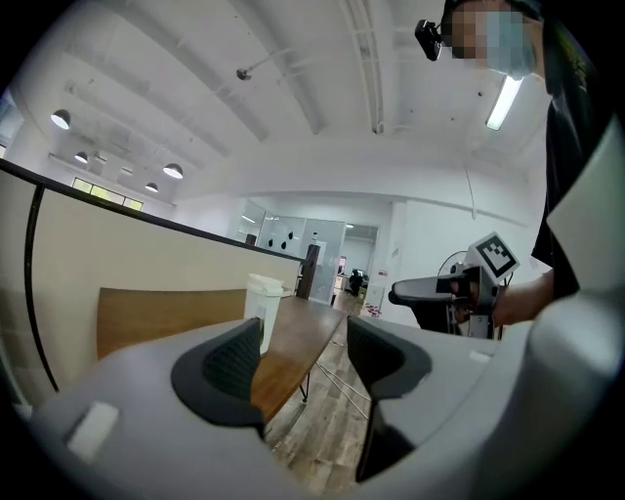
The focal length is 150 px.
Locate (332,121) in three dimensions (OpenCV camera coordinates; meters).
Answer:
(0.427, -2.349, 2.239)

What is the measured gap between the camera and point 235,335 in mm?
63

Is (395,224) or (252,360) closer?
(252,360)

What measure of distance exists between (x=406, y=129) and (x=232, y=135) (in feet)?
11.907

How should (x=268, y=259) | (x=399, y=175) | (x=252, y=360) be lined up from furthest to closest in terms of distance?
(x=399, y=175) → (x=268, y=259) → (x=252, y=360)

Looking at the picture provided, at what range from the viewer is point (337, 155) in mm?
2274

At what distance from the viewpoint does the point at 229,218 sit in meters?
3.225

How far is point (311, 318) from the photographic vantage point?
646 millimetres

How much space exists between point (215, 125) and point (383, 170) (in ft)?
11.935

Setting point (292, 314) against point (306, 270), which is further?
point (306, 270)

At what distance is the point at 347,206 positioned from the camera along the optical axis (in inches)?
149.19

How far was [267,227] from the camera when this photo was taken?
4.552 meters

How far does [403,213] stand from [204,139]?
14.977 ft

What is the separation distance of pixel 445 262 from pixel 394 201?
1152mm

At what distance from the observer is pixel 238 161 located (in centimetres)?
329.8

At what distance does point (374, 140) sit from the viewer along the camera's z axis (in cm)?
208.4

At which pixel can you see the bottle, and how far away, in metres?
(265,306), 0.306 metres

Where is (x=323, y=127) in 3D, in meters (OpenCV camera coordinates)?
(0.279, -2.373, 2.431)
